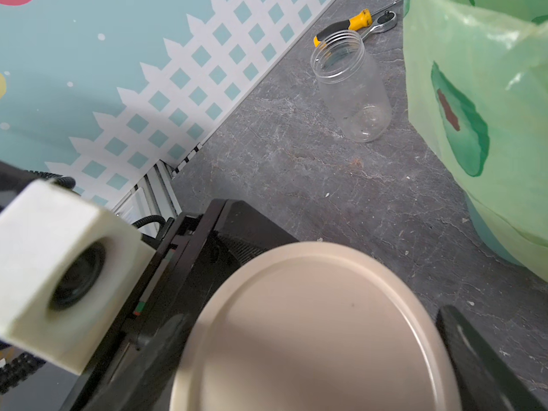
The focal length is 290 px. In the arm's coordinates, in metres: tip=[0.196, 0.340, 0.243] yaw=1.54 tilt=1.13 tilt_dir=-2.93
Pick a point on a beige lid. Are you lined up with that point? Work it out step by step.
Beige lid: pixel (314, 353)
Going straight down, the gripper lands at: (308, 338)
Offset right in the image ≈ 0.009 m
Offset up in the image ≈ -0.005 m
Image right, in the arm's axes = (cos(yaw), sin(yaw)) = (cos(1.54), sin(1.54)) = (0.031, 1.000)
Image up, in the arm's axes = (-sin(yaw), cos(yaw)) = (-1.000, 0.031)
Move = offset right × image right + offset up × image up = 0.009 × (0.031, 1.000) + (-0.005) × (-1.000, 0.031) = (0.005, 0.009) m
New position = tip + move = (0.196, 0.340) + (0.005, 0.009) = (0.201, 0.349) m
Distance to move = √(0.005² + 0.009²) = 0.010 m
Lined up (within 0.02 m)? 0.010 < 0.02, so yes
